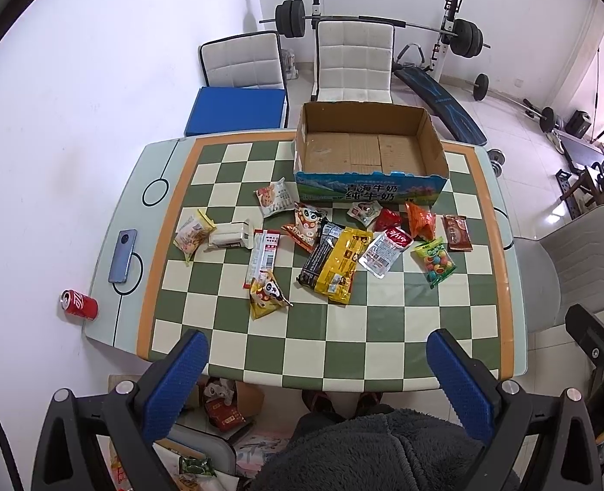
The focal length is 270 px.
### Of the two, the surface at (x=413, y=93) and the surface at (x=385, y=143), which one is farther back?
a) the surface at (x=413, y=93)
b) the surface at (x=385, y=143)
a) the surface at (x=413, y=93)

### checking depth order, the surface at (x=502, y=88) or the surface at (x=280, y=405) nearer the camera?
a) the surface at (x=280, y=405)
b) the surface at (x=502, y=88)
a) the surface at (x=280, y=405)

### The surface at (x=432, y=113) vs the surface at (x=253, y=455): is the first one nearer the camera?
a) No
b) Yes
a) No

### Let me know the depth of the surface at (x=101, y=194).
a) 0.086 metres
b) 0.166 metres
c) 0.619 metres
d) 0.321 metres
c) 0.619 metres

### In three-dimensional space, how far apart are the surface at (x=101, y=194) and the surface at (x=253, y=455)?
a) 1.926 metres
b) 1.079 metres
b) 1.079 metres

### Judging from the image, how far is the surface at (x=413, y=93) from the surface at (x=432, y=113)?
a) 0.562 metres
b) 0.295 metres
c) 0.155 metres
b) 0.295 metres

